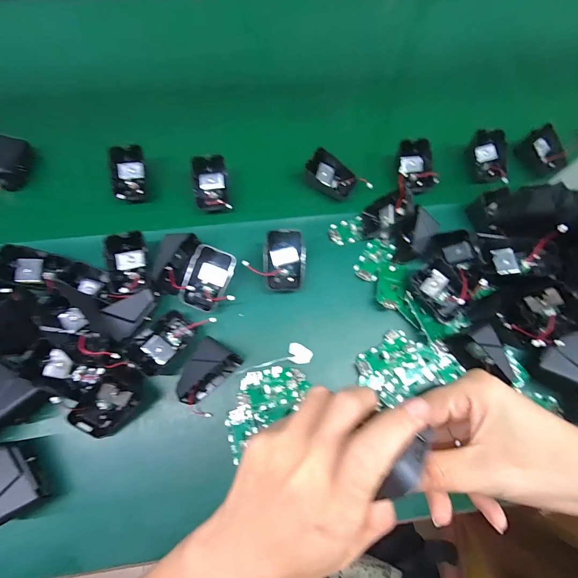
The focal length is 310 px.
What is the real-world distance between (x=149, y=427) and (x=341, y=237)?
309 mm

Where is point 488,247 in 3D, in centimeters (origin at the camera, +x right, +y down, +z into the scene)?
(22.3, -4.6, 34.3)

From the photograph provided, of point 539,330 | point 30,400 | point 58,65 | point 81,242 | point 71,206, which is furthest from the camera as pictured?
point 71,206

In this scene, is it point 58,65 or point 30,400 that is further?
point 58,65

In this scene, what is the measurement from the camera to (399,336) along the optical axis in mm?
348

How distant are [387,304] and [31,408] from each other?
15.21 inches

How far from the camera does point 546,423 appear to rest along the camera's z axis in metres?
0.161

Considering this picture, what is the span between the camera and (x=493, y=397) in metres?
0.169

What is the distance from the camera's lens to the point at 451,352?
1.138 ft

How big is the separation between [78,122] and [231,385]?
2.685 ft

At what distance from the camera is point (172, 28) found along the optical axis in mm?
760

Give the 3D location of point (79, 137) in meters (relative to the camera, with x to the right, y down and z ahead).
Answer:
(-0.534, -0.385, 0.781)

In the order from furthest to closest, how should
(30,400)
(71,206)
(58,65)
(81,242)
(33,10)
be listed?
(71,206) > (58,65) > (33,10) > (81,242) > (30,400)

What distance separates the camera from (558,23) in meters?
0.526

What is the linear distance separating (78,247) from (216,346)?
0.745ft

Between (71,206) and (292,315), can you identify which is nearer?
(292,315)

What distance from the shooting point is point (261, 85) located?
35.23 inches

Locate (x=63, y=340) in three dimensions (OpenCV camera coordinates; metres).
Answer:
(-0.215, 0.049, 0.294)

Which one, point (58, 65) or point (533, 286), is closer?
point (533, 286)

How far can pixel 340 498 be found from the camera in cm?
14.0

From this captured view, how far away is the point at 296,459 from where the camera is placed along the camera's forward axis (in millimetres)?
156

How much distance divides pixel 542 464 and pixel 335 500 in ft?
0.347

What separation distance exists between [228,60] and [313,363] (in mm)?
886
